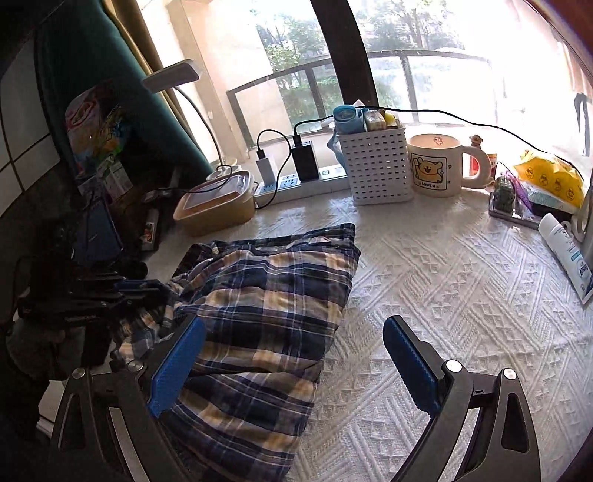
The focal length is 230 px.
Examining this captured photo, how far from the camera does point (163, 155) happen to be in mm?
442

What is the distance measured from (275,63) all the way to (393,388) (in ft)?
6.826

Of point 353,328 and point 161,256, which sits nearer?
point 353,328

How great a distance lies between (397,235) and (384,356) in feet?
0.524

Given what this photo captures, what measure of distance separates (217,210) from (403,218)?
0.300 meters

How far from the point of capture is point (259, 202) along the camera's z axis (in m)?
0.433

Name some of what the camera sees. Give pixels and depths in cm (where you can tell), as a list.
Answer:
- bare tablecloth [445, 282]: 19.0 cm
- tube [567, 256]
- mug [437, 167]: 26.7 cm

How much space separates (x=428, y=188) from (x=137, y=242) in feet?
1.952

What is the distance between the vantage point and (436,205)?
28.9cm

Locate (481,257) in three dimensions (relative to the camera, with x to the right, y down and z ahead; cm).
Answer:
(21.0, 0.4, 19.2)

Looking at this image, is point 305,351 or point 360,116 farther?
point 360,116

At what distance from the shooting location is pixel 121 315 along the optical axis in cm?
18.5

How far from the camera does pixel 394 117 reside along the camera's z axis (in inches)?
9.85

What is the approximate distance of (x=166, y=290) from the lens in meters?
0.224

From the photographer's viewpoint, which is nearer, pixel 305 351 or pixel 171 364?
pixel 171 364

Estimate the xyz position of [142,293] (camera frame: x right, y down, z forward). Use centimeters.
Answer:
(-16.5, 4.3, 20.5)

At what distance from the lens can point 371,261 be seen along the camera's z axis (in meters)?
0.248

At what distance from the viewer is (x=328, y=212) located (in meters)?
0.358
